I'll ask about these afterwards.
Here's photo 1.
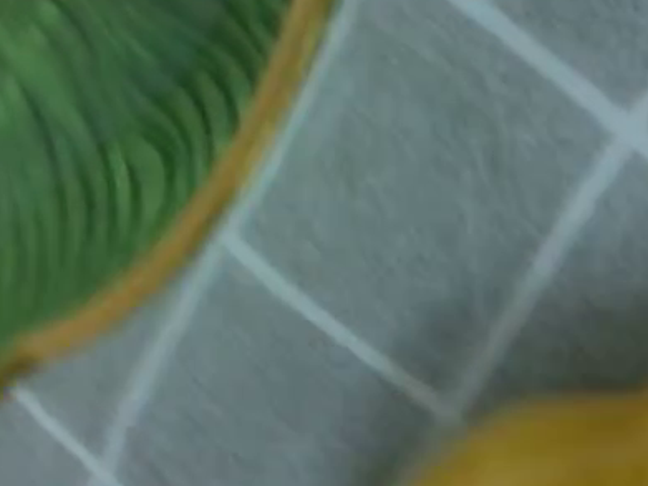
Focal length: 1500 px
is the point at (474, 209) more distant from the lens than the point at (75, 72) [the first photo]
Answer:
no
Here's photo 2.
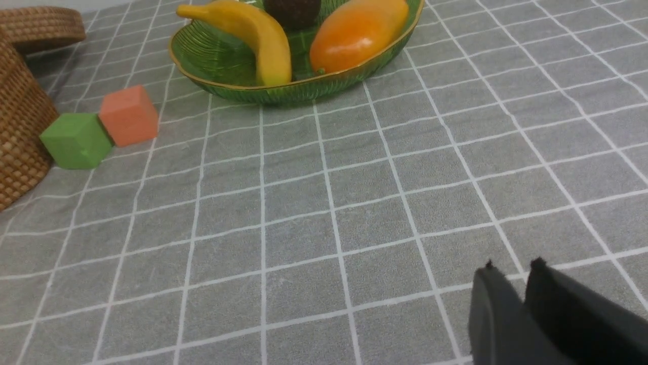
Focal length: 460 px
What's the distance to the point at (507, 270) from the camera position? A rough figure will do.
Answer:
10 inches
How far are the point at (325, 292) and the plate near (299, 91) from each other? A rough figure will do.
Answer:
7 inches
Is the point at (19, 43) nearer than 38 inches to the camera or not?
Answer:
yes
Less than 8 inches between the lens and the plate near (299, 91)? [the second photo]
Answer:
no
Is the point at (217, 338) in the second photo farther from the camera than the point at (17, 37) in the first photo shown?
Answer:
yes
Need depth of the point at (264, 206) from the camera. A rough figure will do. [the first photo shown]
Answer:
8 inches
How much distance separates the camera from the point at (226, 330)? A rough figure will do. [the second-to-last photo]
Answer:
9 inches
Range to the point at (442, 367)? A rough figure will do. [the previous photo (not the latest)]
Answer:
8 inches
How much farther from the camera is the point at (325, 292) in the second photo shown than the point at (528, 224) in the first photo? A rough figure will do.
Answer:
3 inches
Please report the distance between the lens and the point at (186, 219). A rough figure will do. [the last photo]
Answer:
13 inches
